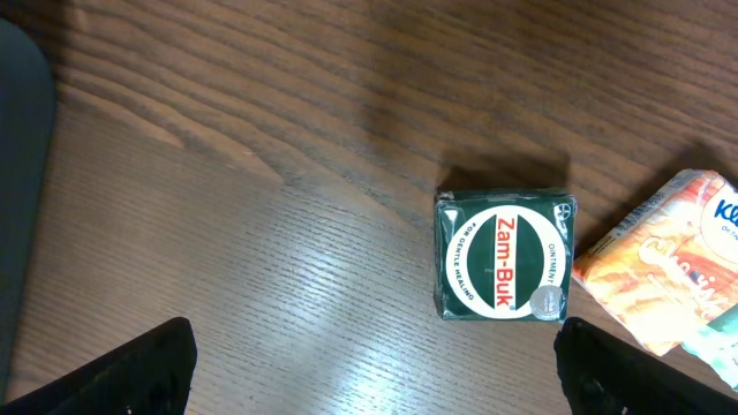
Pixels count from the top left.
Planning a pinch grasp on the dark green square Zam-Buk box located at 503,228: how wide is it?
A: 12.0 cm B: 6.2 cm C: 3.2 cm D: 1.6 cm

B: 6.2 cm

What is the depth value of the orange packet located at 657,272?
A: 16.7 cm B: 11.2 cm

A: 16.7 cm

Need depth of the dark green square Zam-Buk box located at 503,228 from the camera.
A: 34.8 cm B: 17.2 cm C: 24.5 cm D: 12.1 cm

B: 17.2 cm

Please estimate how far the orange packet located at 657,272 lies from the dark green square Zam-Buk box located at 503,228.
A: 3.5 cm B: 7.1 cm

B: 7.1 cm

